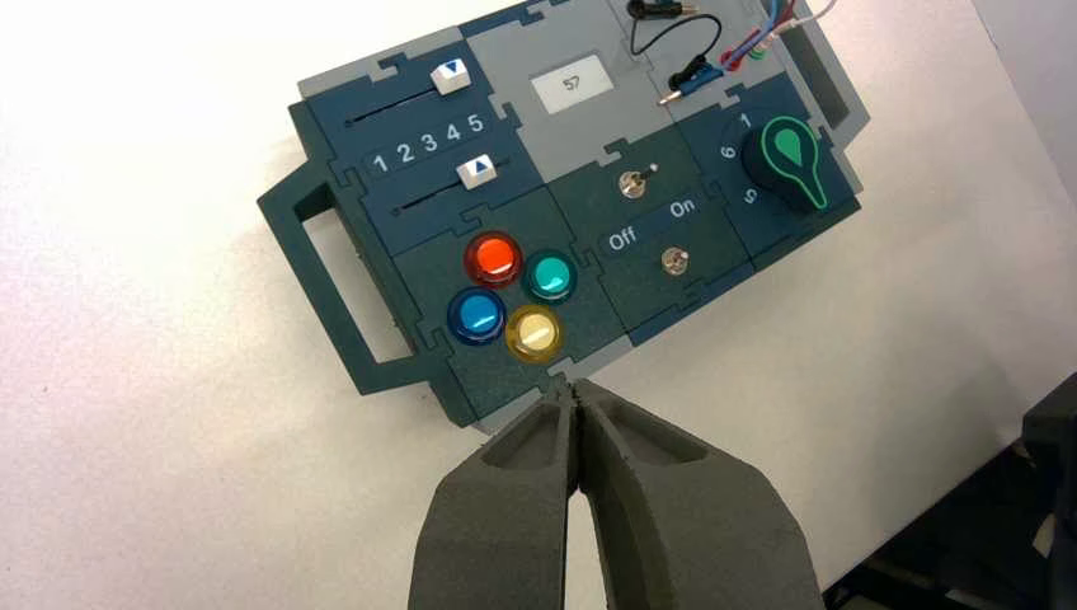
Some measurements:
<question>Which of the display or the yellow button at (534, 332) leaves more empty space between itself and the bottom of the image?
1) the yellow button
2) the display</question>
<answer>2</answer>
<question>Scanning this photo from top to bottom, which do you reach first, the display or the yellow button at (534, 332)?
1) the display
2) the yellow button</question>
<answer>1</answer>
